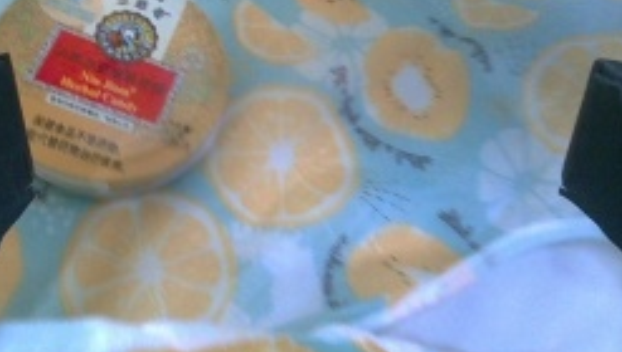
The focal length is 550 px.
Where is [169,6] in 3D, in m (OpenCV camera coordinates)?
(-0.043, -0.051, 0.159)

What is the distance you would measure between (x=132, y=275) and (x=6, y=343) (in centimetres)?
3.6

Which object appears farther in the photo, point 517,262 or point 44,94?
point 517,262

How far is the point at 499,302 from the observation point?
19.2cm

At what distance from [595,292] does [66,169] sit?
18.1cm

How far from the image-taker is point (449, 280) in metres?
0.186

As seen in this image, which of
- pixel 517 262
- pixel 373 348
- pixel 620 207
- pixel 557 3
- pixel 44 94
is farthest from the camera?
pixel 557 3

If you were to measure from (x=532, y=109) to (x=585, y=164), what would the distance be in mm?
147

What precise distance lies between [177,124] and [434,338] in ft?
0.339

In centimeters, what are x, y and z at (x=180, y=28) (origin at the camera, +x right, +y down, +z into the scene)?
(-3.9, -4.4, 15.7)

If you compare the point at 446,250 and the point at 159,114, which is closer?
the point at 159,114

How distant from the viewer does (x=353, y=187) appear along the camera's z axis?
0.187 meters

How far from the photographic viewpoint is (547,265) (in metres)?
0.202

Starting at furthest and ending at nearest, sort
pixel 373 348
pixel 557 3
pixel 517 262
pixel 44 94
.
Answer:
1. pixel 557 3
2. pixel 517 262
3. pixel 373 348
4. pixel 44 94

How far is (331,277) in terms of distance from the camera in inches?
6.88

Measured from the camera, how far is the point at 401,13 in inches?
8.47

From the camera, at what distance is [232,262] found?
0.552ft

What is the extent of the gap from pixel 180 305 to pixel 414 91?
0.113 metres

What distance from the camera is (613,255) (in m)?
0.212

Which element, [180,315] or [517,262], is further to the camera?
[517,262]

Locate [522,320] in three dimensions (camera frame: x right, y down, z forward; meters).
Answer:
(0.069, 0.047, 0.192)

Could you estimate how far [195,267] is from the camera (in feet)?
0.540

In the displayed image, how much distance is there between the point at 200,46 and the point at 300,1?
0.063 meters
